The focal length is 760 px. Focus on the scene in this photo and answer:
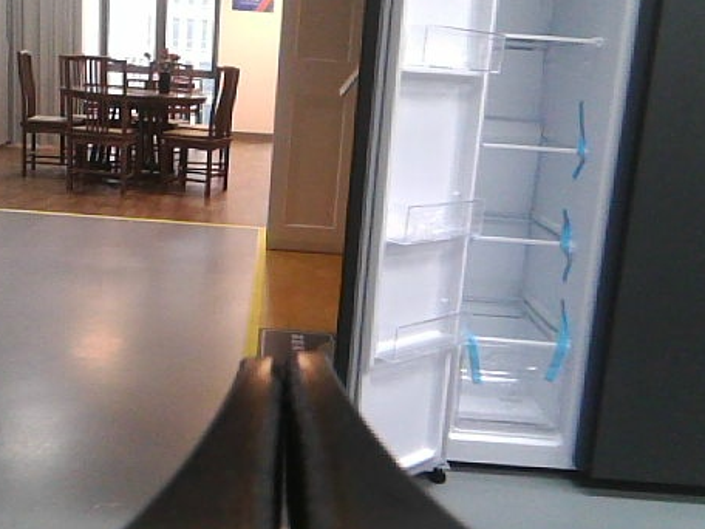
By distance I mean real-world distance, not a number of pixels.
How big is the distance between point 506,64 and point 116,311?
1782 mm

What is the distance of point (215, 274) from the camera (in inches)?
146.86

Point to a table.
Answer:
(153, 99)

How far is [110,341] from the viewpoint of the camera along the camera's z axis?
2739 mm

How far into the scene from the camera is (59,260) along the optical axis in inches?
146.86

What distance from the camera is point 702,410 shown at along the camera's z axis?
2.02 m

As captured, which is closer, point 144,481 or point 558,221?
point 144,481

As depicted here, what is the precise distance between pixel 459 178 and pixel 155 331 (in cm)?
154.0

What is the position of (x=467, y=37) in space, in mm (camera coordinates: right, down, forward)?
(252, -498, 1685)

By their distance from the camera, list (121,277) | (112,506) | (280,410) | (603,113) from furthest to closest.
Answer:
(121,277) → (603,113) → (112,506) → (280,410)

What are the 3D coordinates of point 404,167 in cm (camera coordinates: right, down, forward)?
(11.1, -20.9, 165.7)

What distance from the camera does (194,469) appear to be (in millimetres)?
83

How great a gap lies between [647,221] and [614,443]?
56.2 centimetres

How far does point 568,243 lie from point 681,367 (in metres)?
0.40

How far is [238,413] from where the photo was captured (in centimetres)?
9.7

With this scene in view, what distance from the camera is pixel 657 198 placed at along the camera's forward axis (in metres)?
1.88

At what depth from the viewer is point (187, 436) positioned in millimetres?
2085
